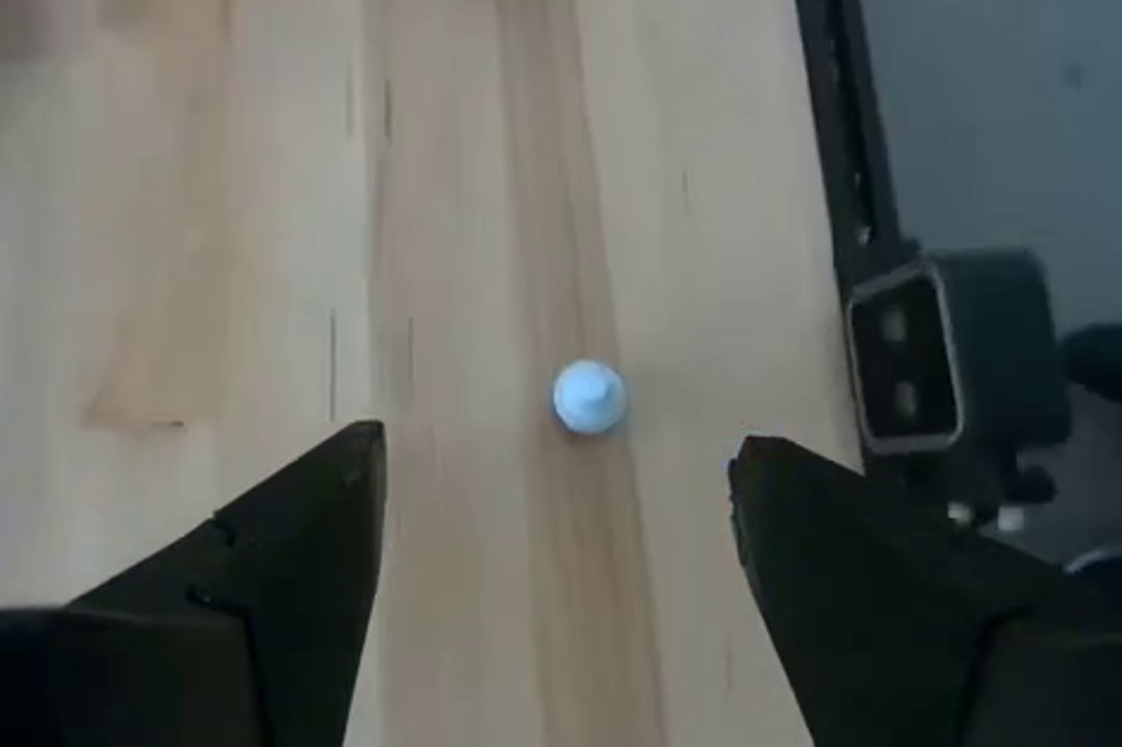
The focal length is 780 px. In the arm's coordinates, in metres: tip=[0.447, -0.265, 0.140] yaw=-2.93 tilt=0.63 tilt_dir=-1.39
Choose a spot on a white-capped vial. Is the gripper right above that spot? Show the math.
White-capped vial: at (588, 394)
Where the gripper would land: (523, 505)
Offset right in the picture ≈ 0.014 m
Offset up in the picture ≈ 0.025 m
Picture right, in the arm's axes = (cos(yaw), sin(yaw)) = (cos(-2.93), sin(-2.93)) = (-0.978, -0.210)
Picture up, in the arm's axes = (-sin(yaw), cos(yaw)) = (0.210, -0.978)
Move = offset right × picture right + offset up × picture up = 0.014 × (-0.978, -0.210) + 0.025 × (0.210, -0.978) = (-0.008, -0.027) m
Target = tip + move = (0.447, -0.265) + (-0.008, -0.027) = (0.439, -0.292) m
Distance to move = √((-0.008)² + (-0.027)²) = 0.028 m
Lined up (within 0.02 m)? 0.028 ≥ 0.02, so no
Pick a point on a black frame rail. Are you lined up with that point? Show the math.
Black frame rail: at (829, 82)
Where the gripper would land: (523, 505)
Offset right in the picture ≈ 0.096 m
Offset up in the picture ≈ 0.129 m
Picture right, in the arm's axes = (cos(yaw), sin(yaw)) = (cos(-2.93), sin(-2.93)) = (-0.978, -0.210)
Picture up, in the arm's axes = (-sin(yaw), cos(yaw)) = (0.210, -0.978)
Move = offset right × picture right + offset up × picture up = 0.096 × (-0.978, -0.210) + 0.129 × (0.210, -0.978) = (-0.067, -0.146) m
Target = tip + move = (0.447, -0.265) + (-0.067, -0.146) = (0.380, -0.411) m
Distance to move = √((-0.067)² + (-0.146)²) = 0.161 m
Lined up (within 0.02 m)? 0.161 ≥ 0.02, so no
